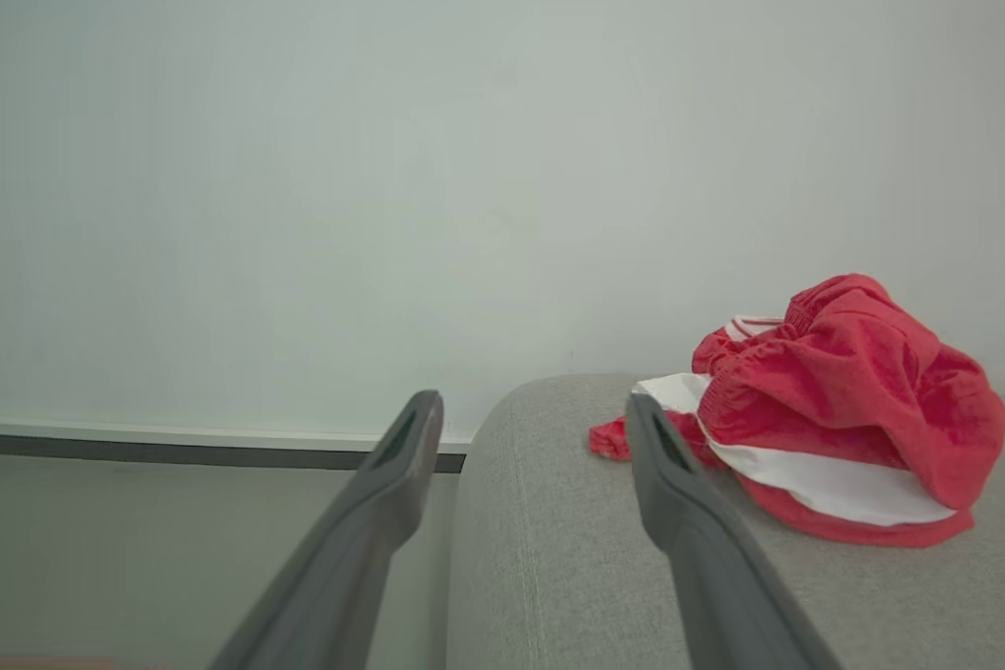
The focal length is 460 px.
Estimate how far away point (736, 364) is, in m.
0.259
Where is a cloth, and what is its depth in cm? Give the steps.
Position in the image: (847, 413)
Opposite edges: (763, 506), (914, 318)
Apparent size = √((914 − 763)² + (506 − 318)²) = 241 px
Actual size ≈ 12.8 cm
Distance from the camera = focal length × actual size / apparent size = 460 × 12.8 / 241 = 24.4 cm
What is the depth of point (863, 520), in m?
0.250
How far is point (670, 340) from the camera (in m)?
0.723
